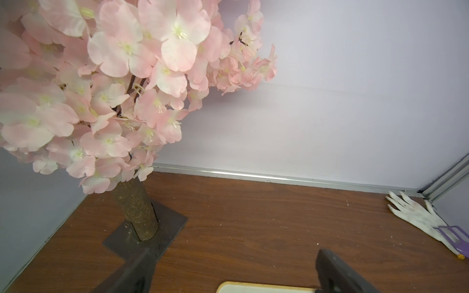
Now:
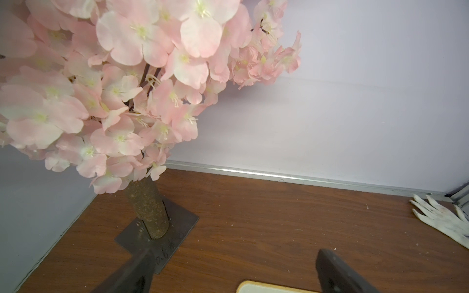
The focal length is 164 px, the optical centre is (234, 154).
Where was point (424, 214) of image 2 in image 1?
[398, 209]
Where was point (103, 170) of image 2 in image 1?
[92, 171]
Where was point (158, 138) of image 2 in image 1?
[144, 140]
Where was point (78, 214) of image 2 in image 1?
[64, 219]
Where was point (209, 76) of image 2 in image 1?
[189, 86]
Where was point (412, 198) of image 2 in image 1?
[388, 195]
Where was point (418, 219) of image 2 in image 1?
[392, 214]
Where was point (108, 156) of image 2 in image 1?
[96, 157]
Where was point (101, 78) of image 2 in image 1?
[90, 86]
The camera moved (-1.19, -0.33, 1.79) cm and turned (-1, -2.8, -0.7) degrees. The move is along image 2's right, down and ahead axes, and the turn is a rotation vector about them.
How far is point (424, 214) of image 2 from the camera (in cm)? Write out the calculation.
Same point in image 1: (398, 209)
Lens distortion: small
Without the rotation = (398, 209) rotated by (1, 2.8, 0.7) degrees = (413, 211)
Disparity in x = 413 - 424 = -11 px
Pixels from centre = 413 - 234 = 179 px
Depth = (focal length × move right - pixels from centre × move ahead) / disparity = (164 × (-1.19) - 179 × 1.79) / (-11) = (-195.16 - 320.41) / (-11) = -515.57 / (-11) = 46.9 cm
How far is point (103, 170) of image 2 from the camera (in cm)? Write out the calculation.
Same point in image 1: (92, 171)
Lens distortion: small
Without the rotation = (92, 171) rotated by (1, 2.8, 0.7) degrees = (105, 166)
Disparity in y = 166 - 170 = -4 px, too small to triangulate
Depth by eye ≈ 15.2 cm
